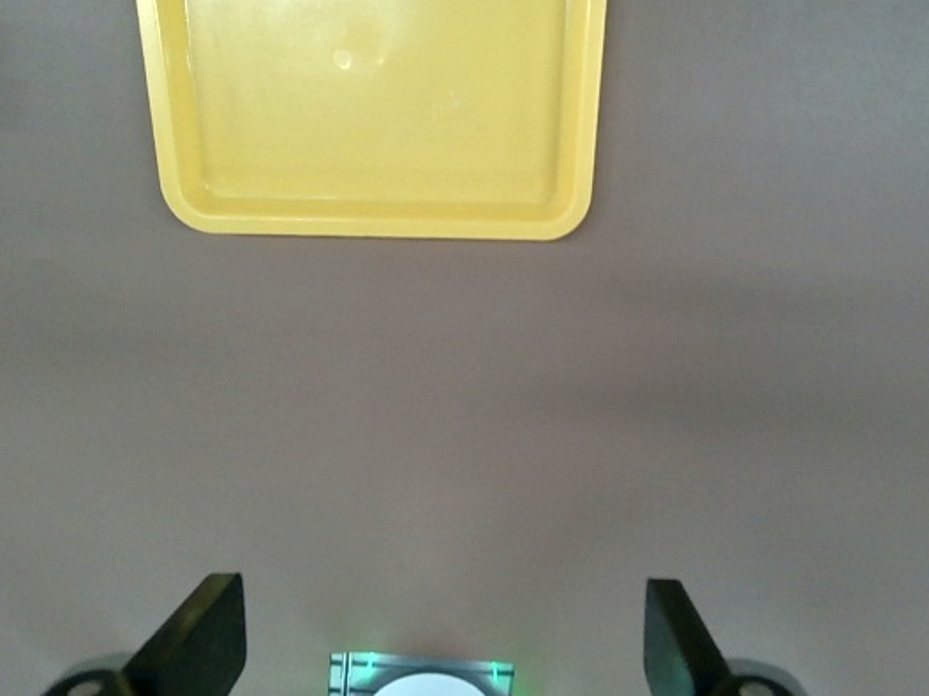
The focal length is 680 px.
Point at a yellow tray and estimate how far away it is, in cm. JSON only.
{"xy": [383, 76], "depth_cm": 52.5}
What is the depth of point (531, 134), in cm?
54.6
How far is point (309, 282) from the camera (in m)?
0.579
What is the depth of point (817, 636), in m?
0.736
